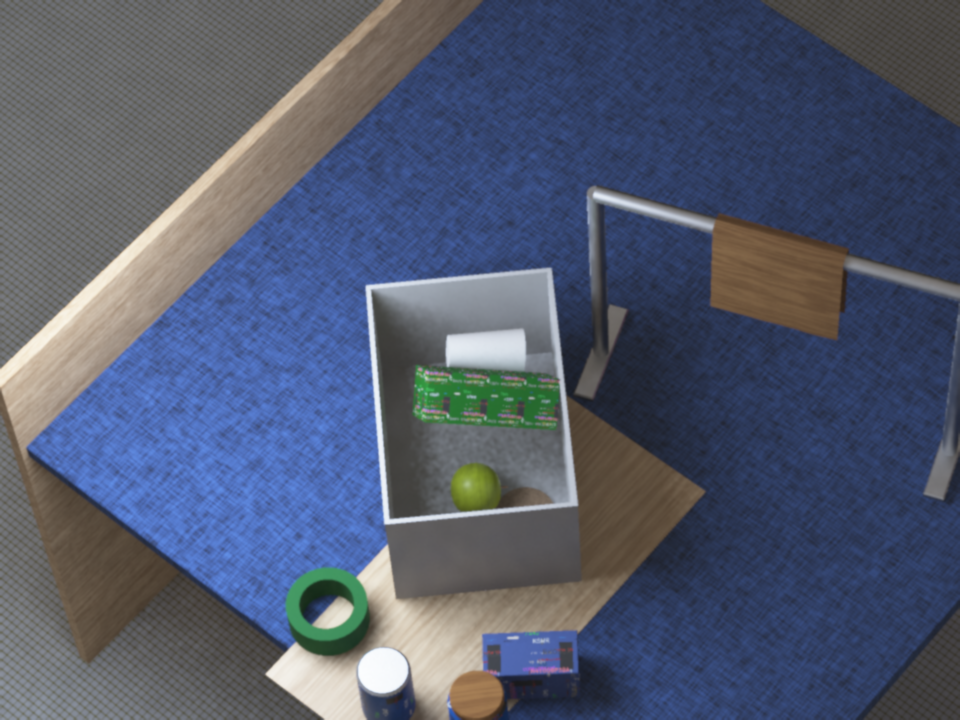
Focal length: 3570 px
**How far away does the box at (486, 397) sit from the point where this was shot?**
Estimated at 487 cm.

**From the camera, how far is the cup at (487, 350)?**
I'd say 496 cm.

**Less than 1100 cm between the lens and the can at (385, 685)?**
yes

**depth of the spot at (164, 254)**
It's 513 cm away.

